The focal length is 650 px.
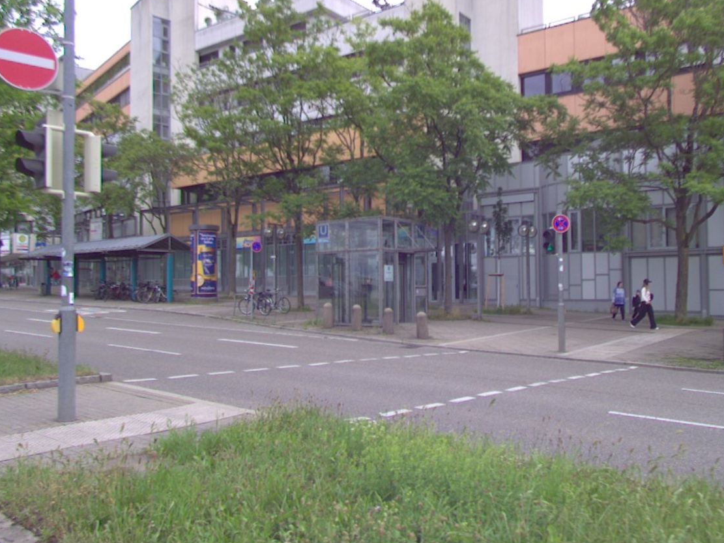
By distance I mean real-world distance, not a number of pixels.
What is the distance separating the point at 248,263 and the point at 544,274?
73.8 feet

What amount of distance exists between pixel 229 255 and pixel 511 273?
1699cm

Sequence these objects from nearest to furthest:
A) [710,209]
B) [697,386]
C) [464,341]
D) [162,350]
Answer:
[697,386]
[162,350]
[464,341]
[710,209]

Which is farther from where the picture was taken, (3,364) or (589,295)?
(589,295)

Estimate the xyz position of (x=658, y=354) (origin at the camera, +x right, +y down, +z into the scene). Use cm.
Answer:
(673, 183, 1434)

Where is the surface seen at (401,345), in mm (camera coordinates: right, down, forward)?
(1074, 1925, 17390)

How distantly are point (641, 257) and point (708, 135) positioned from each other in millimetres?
7992

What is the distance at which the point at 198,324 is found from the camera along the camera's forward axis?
82.2 feet

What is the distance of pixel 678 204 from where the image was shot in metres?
28.3

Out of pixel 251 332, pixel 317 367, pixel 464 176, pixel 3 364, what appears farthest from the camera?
pixel 464 176

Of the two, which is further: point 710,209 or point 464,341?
point 710,209

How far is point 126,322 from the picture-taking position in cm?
2603

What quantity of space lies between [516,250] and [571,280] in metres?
3.90

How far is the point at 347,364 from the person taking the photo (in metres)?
12.4

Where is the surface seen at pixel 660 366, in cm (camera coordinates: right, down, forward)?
(606, 187, 1282)

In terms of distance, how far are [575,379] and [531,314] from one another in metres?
17.3

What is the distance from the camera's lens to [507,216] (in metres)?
33.6

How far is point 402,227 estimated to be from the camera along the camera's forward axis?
76.9ft

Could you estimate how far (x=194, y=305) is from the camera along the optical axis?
117 feet

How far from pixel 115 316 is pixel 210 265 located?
22.4 feet

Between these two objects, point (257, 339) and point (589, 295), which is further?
point (589, 295)

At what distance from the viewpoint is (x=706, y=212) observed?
2754 cm

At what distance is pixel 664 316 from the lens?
28631 mm
